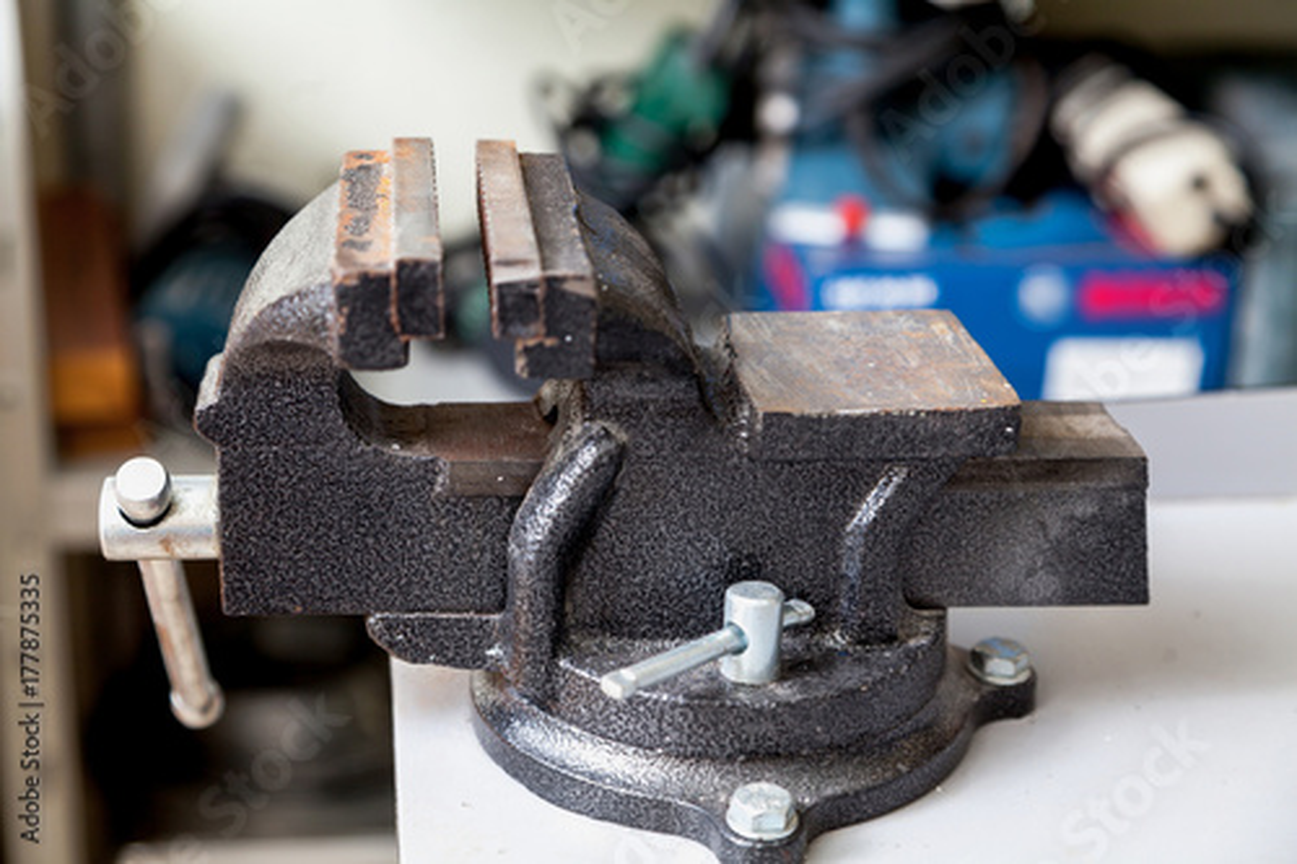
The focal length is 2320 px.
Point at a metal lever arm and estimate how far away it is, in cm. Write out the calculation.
Pixel: (164, 572)
Endpoints: (141, 457), (203, 727)
Apparent span = √((203 − 141)² + (727 − 457)²) = 277 px
Physical span ≈ 8.5 cm
Distance = focal length × physical span ÷ apparent span = 2320 × 8.5 ÷ 277 = 71.2 cm
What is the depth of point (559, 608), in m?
0.711
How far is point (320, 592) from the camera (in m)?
0.711
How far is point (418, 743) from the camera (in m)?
0.744
